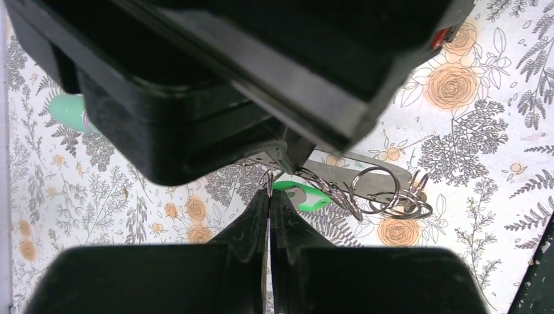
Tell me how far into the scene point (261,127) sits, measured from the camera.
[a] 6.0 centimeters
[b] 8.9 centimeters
[a]
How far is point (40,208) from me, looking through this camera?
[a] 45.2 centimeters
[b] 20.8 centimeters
[a]
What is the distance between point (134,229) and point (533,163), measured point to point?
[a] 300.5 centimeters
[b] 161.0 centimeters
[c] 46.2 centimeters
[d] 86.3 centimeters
[c]
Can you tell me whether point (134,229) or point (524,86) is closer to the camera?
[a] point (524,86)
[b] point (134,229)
[a]
